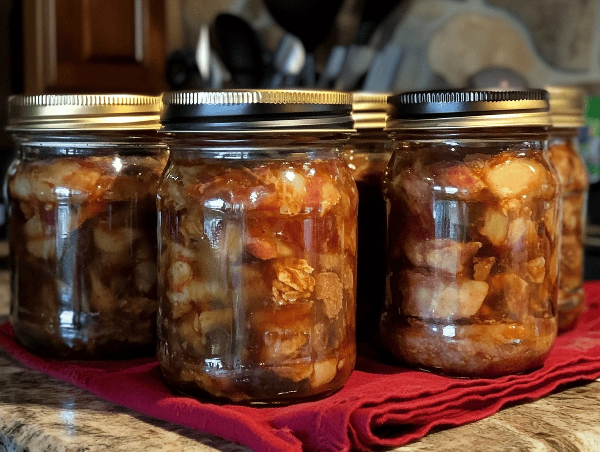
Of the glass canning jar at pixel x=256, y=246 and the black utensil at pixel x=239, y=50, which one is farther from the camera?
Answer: The black utensil
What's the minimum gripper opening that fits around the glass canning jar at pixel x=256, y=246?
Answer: ~86 mm
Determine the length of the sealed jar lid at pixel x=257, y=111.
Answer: ~82 mm
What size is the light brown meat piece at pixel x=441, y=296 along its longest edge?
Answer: ~39 mm
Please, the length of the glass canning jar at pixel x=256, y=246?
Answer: ~138 mm
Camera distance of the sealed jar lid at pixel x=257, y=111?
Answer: ~459 mm
